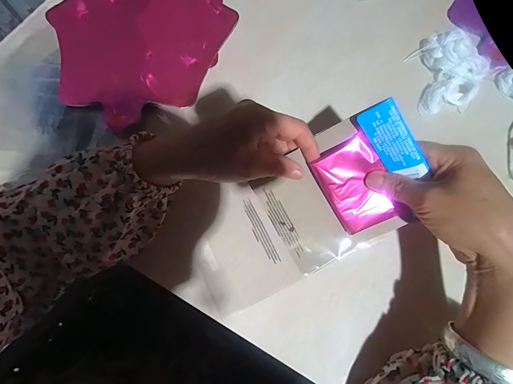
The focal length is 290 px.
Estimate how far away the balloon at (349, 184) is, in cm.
26.0
